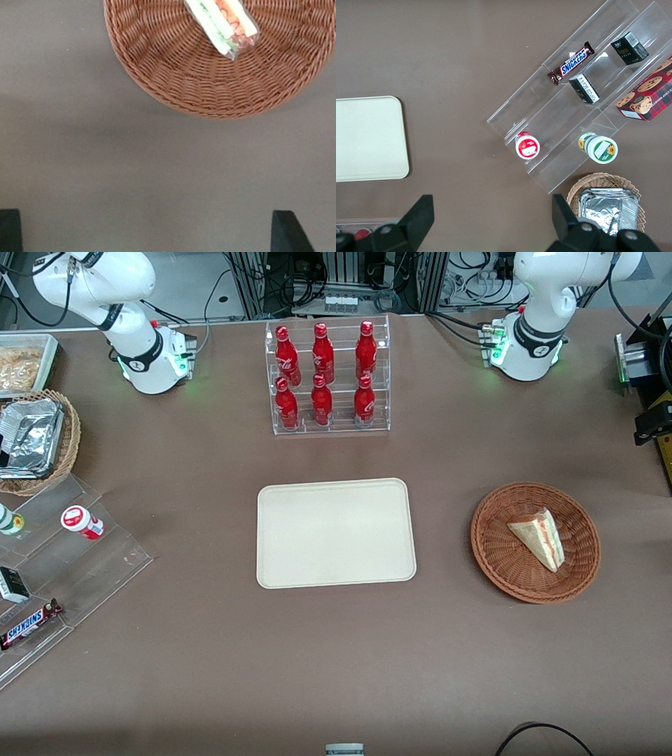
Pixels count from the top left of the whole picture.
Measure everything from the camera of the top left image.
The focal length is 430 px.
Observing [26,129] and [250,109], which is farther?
[26,129]

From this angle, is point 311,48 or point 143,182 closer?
point 311,48

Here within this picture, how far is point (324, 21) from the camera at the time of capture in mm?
510

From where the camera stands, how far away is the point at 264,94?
560mm

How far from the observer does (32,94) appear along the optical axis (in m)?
0.614

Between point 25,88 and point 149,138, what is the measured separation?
0.629ft

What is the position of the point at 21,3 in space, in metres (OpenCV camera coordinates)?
(-0.198, -0.165, 0.563)

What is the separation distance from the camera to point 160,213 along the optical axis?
2.235ft

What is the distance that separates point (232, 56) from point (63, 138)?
0.312 metres

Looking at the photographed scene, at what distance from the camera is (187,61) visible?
57.2cm

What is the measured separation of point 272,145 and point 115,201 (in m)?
0.256

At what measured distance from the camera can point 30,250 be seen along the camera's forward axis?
0.719 m

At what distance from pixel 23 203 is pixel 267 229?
38.5cm

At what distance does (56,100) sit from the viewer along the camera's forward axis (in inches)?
24.22

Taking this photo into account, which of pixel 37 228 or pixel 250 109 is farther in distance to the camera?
pixel 37 228

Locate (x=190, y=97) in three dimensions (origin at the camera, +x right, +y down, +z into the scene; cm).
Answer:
(2.9, -3.9, 56.4)

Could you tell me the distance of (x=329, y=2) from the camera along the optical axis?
1.637ft
